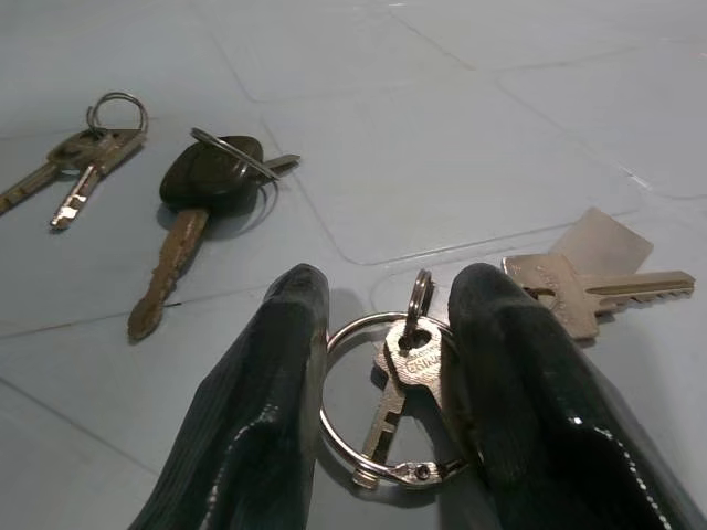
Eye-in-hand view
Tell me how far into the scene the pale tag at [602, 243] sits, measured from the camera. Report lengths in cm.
13.1cm

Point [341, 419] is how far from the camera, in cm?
9.7cm

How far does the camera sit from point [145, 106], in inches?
7.4in

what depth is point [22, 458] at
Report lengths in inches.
3.5in

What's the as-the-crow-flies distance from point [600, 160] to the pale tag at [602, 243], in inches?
1.7in

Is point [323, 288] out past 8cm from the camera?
Yes

